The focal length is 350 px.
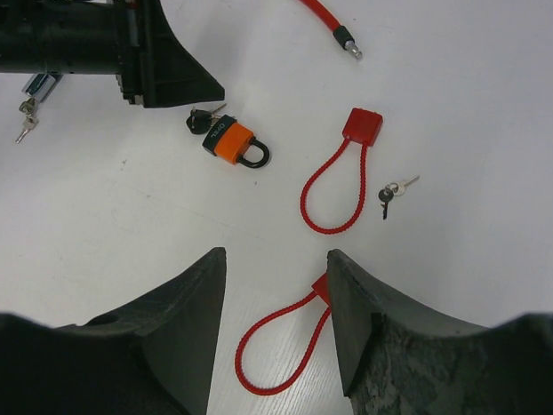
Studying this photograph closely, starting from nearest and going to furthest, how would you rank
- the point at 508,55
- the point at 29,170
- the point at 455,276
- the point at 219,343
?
1. the point at 455,276
2. the point at 219,343
3. the point at 508,55
4. the point at 29,170

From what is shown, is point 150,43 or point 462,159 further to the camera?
point 462,159

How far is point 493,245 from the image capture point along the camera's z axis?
31.7 centimetres

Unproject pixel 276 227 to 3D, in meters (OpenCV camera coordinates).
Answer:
(0.000, 0.021, 0.362)

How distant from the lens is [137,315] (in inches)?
3.03

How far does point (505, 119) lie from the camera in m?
0.352

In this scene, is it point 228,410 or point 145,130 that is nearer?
point 228,410

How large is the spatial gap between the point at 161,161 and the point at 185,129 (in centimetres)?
4.9

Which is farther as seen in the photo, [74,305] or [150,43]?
[74,305]

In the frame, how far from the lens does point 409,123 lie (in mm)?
370

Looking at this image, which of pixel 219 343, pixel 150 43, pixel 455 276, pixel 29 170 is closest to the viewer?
pixel 150 43

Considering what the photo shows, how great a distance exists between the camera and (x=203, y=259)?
0.127 m

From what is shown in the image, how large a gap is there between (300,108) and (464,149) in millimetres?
180

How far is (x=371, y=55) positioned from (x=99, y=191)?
1.189ft

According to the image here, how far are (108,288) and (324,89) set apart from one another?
0.330 metres

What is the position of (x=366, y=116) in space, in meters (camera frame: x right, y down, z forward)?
(0.093, -0.094, 0.360)

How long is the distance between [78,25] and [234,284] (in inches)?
10.25

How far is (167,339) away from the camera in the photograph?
0.237 ft

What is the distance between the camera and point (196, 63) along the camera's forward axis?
33.1 centimetres

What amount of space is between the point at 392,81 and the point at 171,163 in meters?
0.271

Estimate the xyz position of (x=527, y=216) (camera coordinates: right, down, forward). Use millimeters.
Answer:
(233, 8, 319)

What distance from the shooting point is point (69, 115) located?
18.50 inches

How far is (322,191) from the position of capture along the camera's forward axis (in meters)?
0.365
